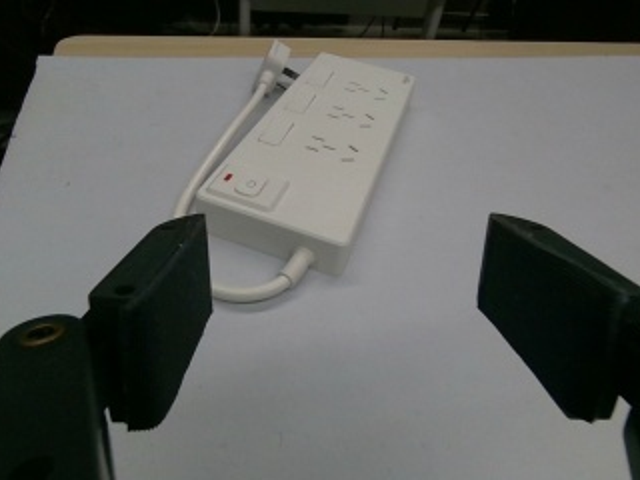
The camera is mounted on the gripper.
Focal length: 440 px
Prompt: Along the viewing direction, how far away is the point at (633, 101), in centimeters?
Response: 44.1 centimeters, roughly.

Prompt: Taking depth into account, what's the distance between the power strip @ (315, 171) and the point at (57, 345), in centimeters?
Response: It's about 20.1 centimeters.

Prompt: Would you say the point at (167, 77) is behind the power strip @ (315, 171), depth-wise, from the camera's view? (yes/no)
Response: Yes

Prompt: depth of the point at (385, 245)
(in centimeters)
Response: Approximately 25.4 centimeters.

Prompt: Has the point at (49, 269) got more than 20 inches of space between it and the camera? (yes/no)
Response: No

